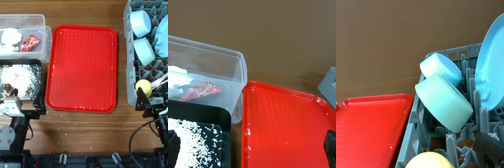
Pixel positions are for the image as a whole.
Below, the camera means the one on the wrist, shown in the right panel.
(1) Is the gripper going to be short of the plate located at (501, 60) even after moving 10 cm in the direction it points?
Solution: Yes.
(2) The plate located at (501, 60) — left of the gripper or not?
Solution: No.
